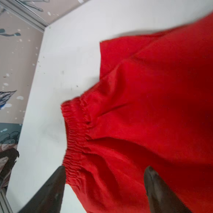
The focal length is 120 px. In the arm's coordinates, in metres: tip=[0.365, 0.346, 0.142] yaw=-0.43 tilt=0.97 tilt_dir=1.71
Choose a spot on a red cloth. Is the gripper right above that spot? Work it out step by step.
Red cloth: at (186, 107)
Going straight down, the gripper lands at: (147, 159)
Error right in the picture ≈ 0.055 m
Error up in the picture ≈ 0.060 m
Picture right, in the arm's axes = (cos(yaw), sin(yaw)) = (cos(-0.43), sin(-0.43)) = (0.909, -0.417)
Picture up, in the arm's axes = (-sin(yaw), cos(yaw)) = (0.417, 0.909)
Move = error right × picture right + error up × picture up = 0.055 × (0.909, -0.417) + 0.060 × (0.417, 0.909) = (0.075, 0.032) m
Goal = tip + move = (0.365, 0.346) + (0.075, 0.032) = (0.440, 0.378) m
Length of the move = √(0.075² + 0.032²) = 0.082 m
Lined up (within 0.02 m)? 0.082 ≥ 0.02, so no
